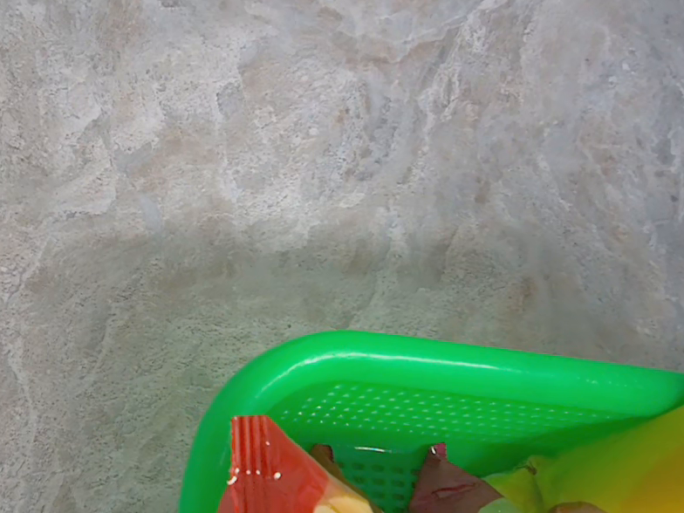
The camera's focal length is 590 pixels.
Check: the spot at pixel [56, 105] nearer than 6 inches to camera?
no
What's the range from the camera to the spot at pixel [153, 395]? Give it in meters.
about 0.287 meters
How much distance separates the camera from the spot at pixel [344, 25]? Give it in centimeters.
about 39.1 centimeters
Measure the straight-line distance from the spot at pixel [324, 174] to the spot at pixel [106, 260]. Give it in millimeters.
about 139 millimeters
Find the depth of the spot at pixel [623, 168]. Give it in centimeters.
about 47.6 centimeters
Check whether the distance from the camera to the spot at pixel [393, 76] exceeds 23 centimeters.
yes
